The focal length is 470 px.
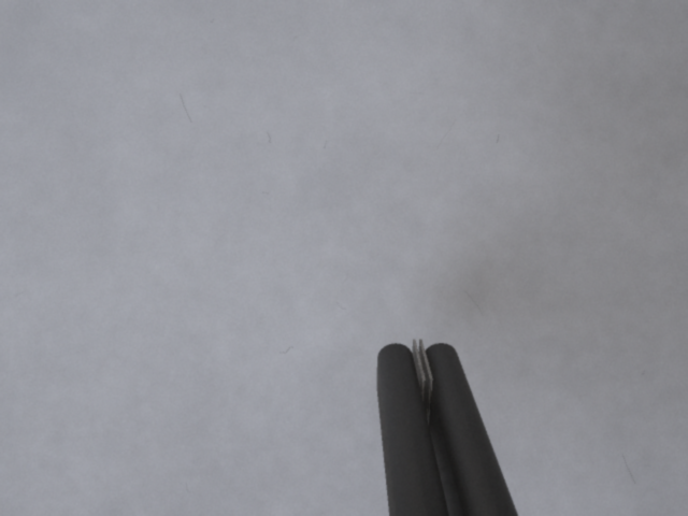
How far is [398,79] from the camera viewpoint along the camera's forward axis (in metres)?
0.178

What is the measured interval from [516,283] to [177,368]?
0.125 metres

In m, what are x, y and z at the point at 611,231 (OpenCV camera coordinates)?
(0.103, -0.010, 0.180)

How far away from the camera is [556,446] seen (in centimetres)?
16.9

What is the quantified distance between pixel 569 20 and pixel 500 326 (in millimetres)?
127

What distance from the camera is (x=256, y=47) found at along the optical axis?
0.174m

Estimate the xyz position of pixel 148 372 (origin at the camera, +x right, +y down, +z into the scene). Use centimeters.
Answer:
(-6.6, 3.9, 15.7)

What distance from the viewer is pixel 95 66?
6.58 inches

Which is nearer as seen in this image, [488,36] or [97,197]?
[97,197]

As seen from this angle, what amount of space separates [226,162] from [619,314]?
158 mm

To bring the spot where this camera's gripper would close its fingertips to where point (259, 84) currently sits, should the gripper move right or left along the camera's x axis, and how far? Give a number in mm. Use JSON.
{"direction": "left", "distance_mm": 52}

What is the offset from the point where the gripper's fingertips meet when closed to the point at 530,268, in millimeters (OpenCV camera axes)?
(50, -27, 43)

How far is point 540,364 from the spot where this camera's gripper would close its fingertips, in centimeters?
6.5

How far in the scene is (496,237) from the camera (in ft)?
0.575

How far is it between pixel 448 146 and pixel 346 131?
0.129 ft

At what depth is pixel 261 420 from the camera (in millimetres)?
159

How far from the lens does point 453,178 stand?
176mm

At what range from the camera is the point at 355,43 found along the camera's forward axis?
178mm

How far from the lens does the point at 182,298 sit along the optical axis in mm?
161

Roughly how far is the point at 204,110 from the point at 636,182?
0.553 ft

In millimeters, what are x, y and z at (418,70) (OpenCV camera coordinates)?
(29, -72, 180)

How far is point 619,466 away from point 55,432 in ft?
0.646
